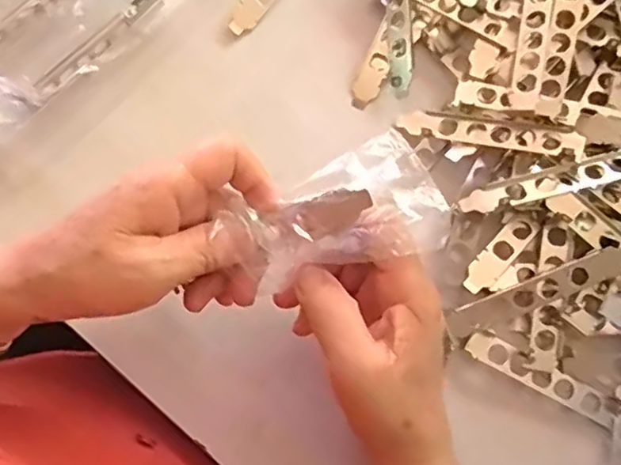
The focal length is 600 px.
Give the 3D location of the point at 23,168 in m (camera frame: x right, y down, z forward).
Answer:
(-0.201, -0.045, 0.421)

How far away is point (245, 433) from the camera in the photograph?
0.383 m

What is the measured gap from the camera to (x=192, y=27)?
1.417 feet

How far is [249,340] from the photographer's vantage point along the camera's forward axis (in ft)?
1.291

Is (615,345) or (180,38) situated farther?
(180,38)

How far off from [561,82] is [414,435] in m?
0.243

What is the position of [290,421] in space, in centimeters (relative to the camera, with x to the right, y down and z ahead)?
(-1.3, 12.0, 38.2)

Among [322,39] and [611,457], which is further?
[322,39]

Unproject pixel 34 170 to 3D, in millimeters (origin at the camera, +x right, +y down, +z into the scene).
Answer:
(-193, -44, 422)

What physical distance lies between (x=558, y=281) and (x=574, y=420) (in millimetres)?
90

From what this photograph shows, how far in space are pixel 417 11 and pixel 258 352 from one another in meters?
0.266

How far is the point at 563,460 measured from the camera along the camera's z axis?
14.78 inches

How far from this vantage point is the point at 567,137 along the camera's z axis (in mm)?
381

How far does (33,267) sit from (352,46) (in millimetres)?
264

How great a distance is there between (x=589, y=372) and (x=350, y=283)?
0.539 ft

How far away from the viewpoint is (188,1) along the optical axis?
1.409 feet

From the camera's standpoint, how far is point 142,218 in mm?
290

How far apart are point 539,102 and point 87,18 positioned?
0.304 meters

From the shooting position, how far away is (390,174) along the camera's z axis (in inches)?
12.28

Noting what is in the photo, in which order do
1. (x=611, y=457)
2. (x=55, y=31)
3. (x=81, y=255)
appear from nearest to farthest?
(x=81, y=255) → (x=611, y=457) → (x=55, y=31)

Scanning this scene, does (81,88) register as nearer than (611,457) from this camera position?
No

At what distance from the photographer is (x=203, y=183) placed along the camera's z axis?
0.299 metres

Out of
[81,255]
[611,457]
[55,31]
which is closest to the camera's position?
[81,255]
